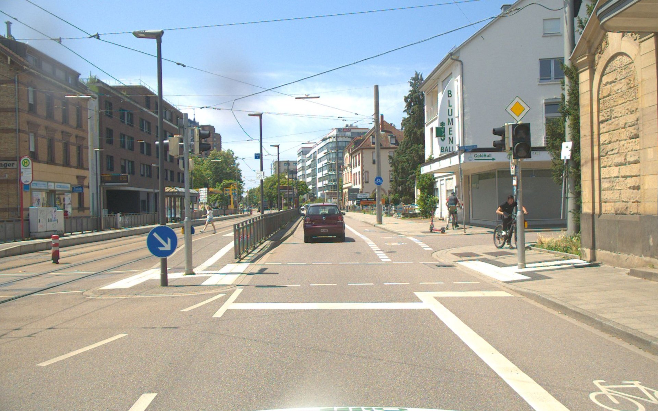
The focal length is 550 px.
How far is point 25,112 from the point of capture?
44.3 m

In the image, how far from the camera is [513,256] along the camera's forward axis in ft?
47.1

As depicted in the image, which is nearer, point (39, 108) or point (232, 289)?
point (232, 289)

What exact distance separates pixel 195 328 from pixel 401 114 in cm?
6044

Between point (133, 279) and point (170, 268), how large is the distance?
2.09 m

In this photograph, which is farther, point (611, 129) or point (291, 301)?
point (611, 129)

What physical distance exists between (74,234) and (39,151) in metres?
20.0

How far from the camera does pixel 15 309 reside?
892 centimetres

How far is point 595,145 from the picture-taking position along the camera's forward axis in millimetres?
12163

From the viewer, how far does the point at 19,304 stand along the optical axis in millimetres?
9398

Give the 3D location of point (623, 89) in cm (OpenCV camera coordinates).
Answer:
(582, -216, 1113)

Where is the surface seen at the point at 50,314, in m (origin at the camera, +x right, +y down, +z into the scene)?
(-4.20, 1.59, 8.19)

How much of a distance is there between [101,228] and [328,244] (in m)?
19.2

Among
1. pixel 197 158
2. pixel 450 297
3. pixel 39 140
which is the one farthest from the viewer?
pixel 39 140

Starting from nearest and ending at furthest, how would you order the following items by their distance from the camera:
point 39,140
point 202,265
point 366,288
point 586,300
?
point 586,300 < point 366,288 < point 202,265 < point 39,140

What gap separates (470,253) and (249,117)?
10.1 meters

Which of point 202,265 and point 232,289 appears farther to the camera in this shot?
point 202,265

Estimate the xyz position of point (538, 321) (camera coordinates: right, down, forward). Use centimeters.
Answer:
(267, 149, 723)

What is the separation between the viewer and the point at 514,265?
12.8 m

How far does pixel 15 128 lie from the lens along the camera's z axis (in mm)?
43508

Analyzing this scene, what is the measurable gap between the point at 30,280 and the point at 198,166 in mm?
5628

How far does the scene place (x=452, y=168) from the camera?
3122 cm

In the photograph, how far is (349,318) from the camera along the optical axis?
24.6ft
